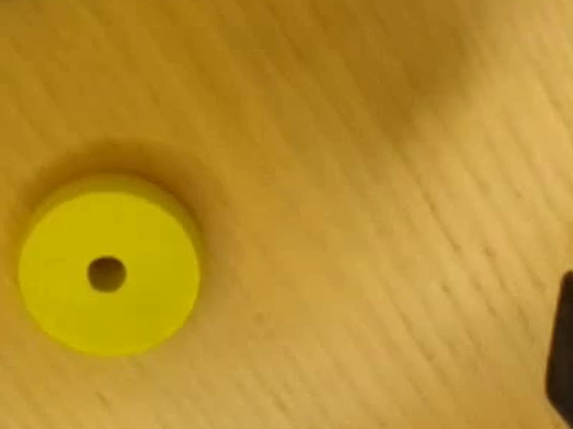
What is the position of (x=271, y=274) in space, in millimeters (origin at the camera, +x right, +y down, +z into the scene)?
(-3, 12, 219)

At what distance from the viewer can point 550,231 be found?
221 mm

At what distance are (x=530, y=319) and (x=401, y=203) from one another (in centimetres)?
3.7

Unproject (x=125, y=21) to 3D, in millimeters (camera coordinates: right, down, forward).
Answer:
(-30, -36, 195)

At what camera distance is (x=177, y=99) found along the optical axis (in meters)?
0.20

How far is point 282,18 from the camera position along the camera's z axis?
7.82 inches

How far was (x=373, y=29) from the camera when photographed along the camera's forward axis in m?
0.20

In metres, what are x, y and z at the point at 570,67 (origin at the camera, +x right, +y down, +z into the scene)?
(0.051, -0.027, 0.208)

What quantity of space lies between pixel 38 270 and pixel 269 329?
5.0 cm

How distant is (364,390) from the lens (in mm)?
231

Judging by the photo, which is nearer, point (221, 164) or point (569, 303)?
point (569, 303)

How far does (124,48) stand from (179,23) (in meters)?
0.01

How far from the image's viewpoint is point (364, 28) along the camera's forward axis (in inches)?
7.92

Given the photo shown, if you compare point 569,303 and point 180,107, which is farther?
point 180,107

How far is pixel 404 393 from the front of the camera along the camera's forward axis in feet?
0.76

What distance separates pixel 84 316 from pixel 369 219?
0.193 ft

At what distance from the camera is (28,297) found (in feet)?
0.67

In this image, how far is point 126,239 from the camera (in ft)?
0.66

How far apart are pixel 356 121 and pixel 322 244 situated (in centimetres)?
2.6

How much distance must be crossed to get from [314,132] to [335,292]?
0.03 metres
